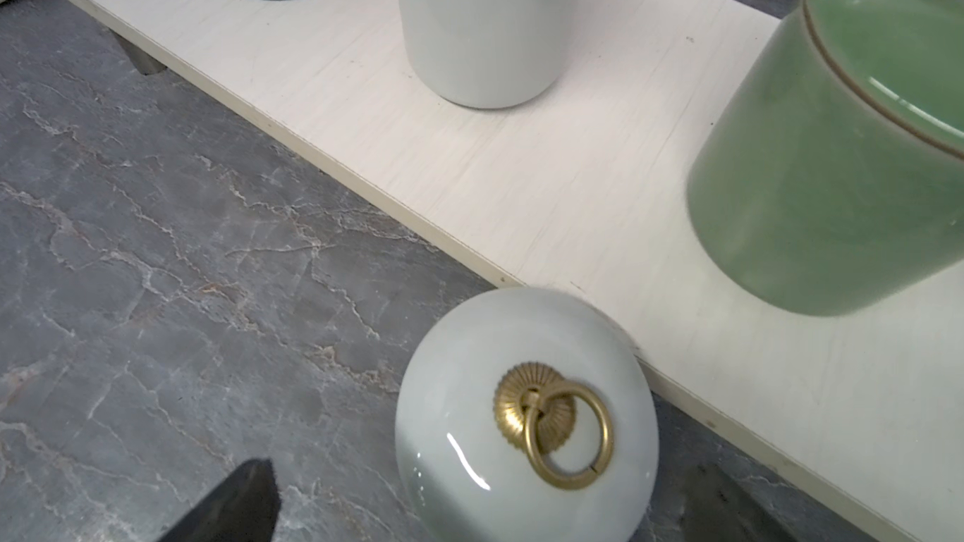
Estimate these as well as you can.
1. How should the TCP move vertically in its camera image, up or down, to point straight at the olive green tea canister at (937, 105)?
up
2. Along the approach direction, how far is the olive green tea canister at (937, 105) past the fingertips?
4.1 cm
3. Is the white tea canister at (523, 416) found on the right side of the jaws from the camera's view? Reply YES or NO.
YES
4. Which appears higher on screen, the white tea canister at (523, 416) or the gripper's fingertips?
the white tea canister at (523, 416)
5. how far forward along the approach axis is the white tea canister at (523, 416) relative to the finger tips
2.6 cm
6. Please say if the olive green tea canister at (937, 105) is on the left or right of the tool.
right
